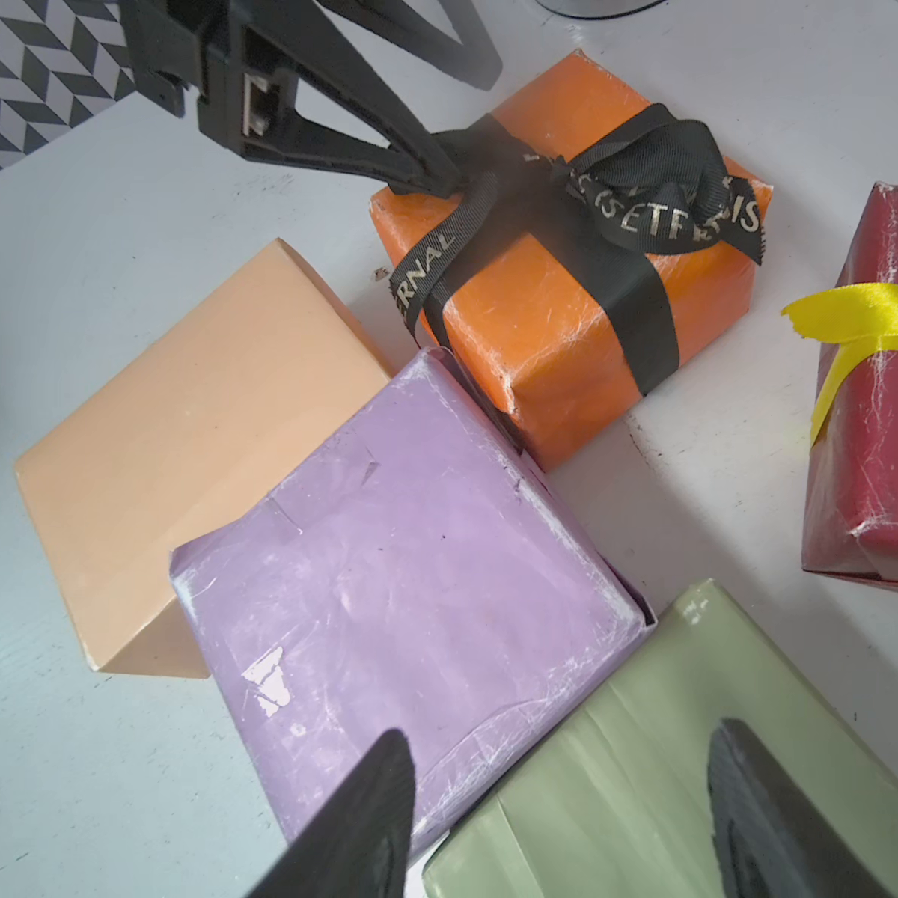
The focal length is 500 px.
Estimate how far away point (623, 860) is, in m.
0.155
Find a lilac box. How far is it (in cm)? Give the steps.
Pixel: (410, 596)
Edges: (245, 744), (551, 496)
Size in pixels = sqrt((551 - 245)**2 + (744 - 496)**2) = 394 px
True size ~ 13.4 cm
Depth = focal length * true size / size in pixels = 500 * 13.4 / 394 = 17.0 cm
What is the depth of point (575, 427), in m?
0.253
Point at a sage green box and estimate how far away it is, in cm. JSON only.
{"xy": [594, 821], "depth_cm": 16.1}
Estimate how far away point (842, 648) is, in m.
0.222
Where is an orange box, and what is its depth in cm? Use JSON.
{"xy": [529, 331], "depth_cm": 20.9}
